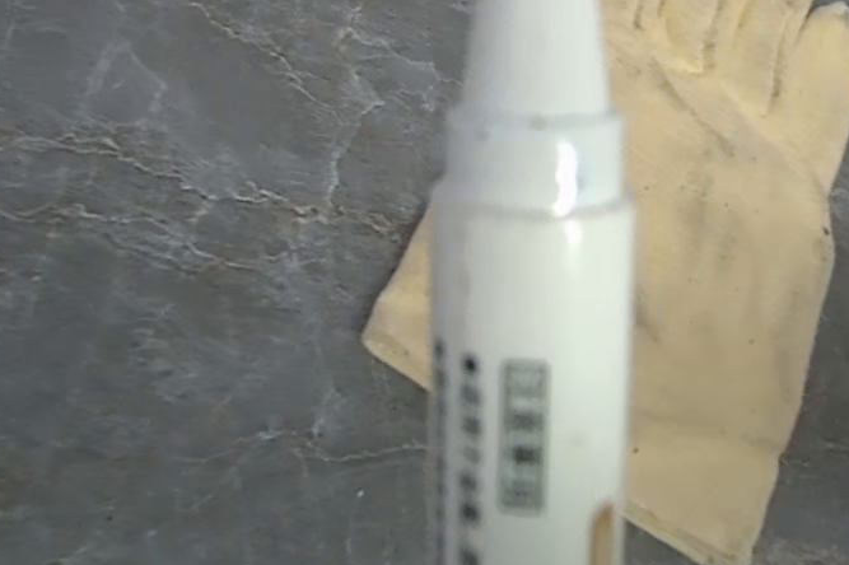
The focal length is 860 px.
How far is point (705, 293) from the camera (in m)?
0.289
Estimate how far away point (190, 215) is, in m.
0.234
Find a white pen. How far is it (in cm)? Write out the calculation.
Pixel: (530, 354)
Opposite edges: (430, 402), (629, 402)
Size in the image = 629 - 430 = 199 px
Actual size ≈ 1.3 cm
Distance from the camera = focal length * actual size / size in the image = 860 * 1.3 / 199 = 5.6 cm
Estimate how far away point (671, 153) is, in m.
0.304
